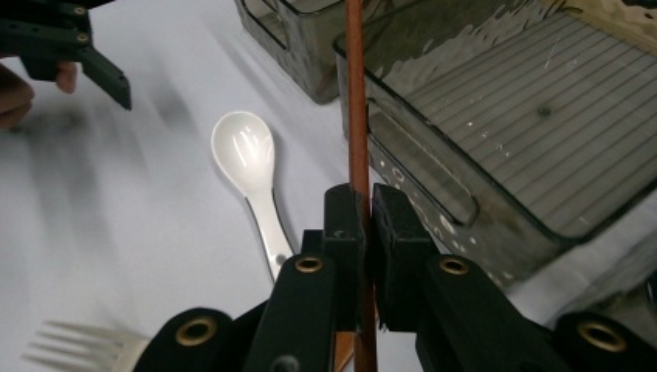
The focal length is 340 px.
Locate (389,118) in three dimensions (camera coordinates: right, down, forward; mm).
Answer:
(32, -35, 176)

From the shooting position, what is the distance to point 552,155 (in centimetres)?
22.3

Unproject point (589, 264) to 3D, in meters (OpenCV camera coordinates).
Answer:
(0.143, 0.043, 0.182)

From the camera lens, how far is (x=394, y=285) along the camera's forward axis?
2.94 inches

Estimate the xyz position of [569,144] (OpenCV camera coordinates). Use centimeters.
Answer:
(16.3, -2.8, 22.6)

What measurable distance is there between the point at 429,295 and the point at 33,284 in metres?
0.255

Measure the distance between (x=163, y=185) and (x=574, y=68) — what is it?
1.075 feet

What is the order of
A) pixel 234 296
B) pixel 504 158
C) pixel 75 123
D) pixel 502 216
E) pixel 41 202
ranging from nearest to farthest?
pixel 502 216, pixel 234 296, pixel 504 158, pixel 41 202, pixel 75 123

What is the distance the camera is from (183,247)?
0.214 metres

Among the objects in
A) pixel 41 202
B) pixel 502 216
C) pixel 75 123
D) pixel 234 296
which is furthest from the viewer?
pixel 75 123

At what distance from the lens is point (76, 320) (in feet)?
0.641

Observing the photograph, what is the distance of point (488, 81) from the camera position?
0.873 feet

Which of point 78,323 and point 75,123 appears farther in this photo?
point 75,123

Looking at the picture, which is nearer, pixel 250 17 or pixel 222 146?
pixel 222 146

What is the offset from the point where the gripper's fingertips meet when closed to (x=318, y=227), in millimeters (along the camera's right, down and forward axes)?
(-15, 19, 100)

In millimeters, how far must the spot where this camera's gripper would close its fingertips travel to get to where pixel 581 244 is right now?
79

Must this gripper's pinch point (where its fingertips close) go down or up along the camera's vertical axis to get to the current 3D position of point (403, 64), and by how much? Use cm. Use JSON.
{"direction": "up", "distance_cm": 9.3}

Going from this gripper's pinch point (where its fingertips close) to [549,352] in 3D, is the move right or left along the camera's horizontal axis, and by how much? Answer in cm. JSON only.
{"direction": "right", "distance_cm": 2.3}

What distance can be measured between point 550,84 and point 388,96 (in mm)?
173

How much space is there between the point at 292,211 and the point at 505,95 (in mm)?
185

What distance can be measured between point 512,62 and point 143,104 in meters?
0.315

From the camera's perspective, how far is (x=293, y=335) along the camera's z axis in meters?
0.051

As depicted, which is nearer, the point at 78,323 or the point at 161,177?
the point at 78,323

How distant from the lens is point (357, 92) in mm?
116

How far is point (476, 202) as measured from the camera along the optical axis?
5.71 inches

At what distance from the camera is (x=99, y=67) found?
0.714 feet

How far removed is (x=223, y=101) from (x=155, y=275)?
0.150m
